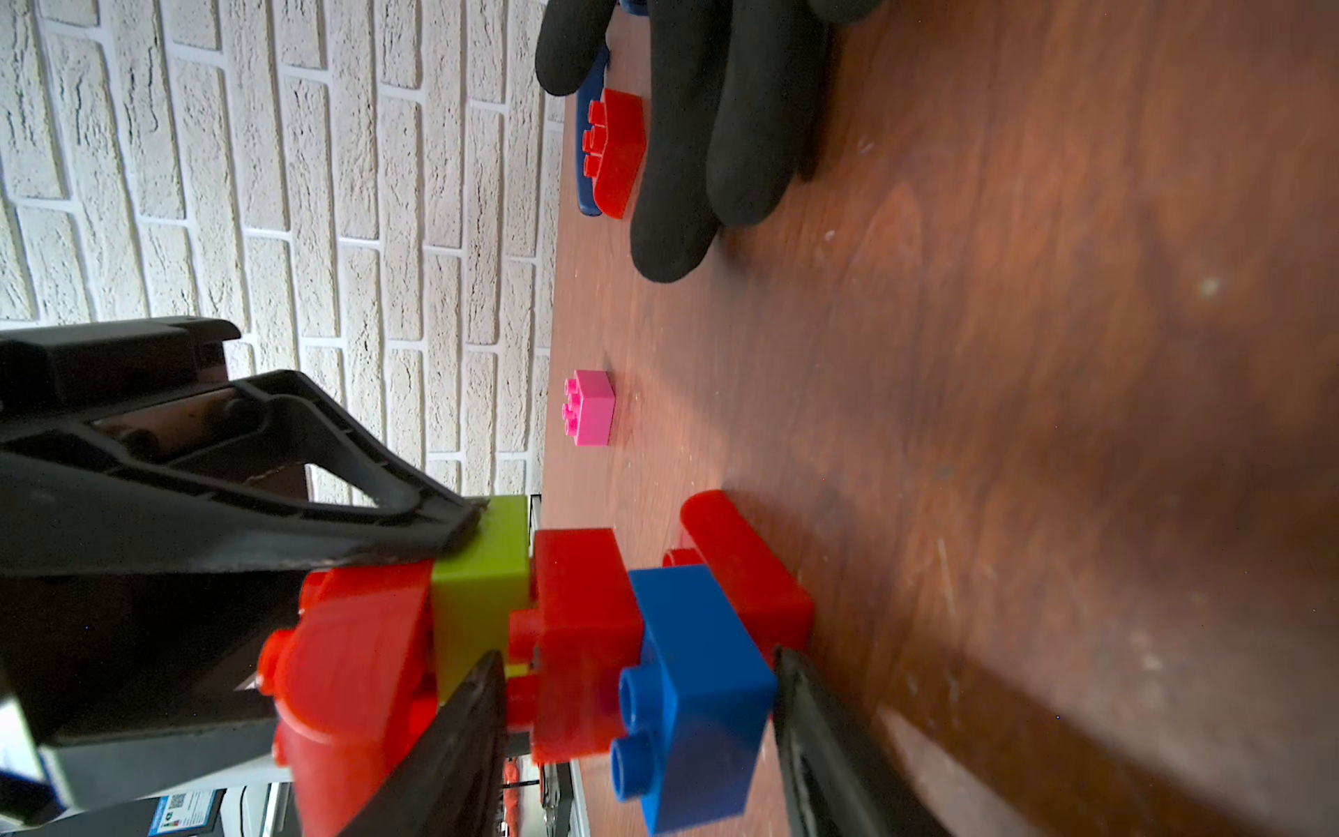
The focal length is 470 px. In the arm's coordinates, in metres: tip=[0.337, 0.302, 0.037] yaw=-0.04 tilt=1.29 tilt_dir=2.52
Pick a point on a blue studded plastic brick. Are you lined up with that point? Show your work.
Blue studded plastic brick: at (696, 696)
Going straight down, the gripper lands at: (649, 679)
Error right in the picture ≈ 0.021 m
Error up in the picture ≈ 0.006 m, ignoring height (the point only appears below the landing spot because of the viewpoint)
Picture right, in the arm's axes = (cos(yaw), sin(yaw)) = (cos(-0.04), sin(-0.04)) = (0.999, -0.040)
Picture up, in the arm's axes = (-sin(yaw), cos(yaw)) = (0.040, 0.999)
Move = error right * picture right + error up * picture up = 0.021 * (0.999, -0.040) + 0.006 * (0.040, 0.999) = (0.021, 0.005) m
Goal = tip + move = (0.337, 0.302) + (0.021, 0.005) = (0.358, 0.307) m
Length of the move = sqrt(0.021^2 + 0.005^2) = 0.022 m
Lined up (within 0.02 m)? 0.022 >= 0.02, so no
